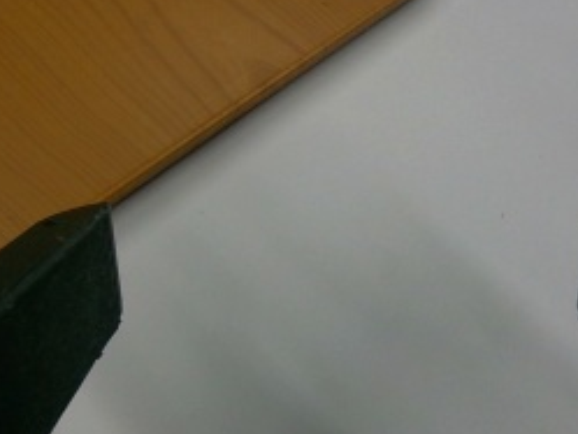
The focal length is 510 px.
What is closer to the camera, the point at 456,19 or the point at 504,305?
the point at 504,305

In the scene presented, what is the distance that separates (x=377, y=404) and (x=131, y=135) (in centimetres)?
12.9

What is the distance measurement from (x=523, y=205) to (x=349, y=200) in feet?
0.230

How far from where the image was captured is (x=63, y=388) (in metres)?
0.076

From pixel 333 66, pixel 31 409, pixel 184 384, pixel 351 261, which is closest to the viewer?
pixel 31 409

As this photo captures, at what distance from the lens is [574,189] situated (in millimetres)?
201

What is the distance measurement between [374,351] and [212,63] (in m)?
0.131

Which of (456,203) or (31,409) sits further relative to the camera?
(456,203)

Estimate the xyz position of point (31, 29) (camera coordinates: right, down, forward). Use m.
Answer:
(-0.107, -0.079, 0.210)

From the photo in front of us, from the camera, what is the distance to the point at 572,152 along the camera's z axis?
20.9cm

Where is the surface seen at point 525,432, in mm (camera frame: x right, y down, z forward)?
(75, 69, 160)

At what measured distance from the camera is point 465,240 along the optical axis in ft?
0.615

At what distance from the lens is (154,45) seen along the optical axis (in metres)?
0.211

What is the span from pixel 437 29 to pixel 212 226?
14.4cm

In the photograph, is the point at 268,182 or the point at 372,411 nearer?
the point at 372,411

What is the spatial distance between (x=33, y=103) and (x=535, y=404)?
0.687 ft

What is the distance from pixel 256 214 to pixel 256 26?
9.1 cm

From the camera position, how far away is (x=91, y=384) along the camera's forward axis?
0.155 meters

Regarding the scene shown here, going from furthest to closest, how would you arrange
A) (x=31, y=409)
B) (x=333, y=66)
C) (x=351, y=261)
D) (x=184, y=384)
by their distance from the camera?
(x=333, y=66) > (x=351, y=261) > (x=184, y=384) > (x=31, y=409)

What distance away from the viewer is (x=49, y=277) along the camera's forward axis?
70 mm

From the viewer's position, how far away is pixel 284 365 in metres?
0.163

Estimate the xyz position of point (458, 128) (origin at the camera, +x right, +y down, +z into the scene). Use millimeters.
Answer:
(72, -37, 209)

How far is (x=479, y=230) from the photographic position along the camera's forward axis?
7.46 inches
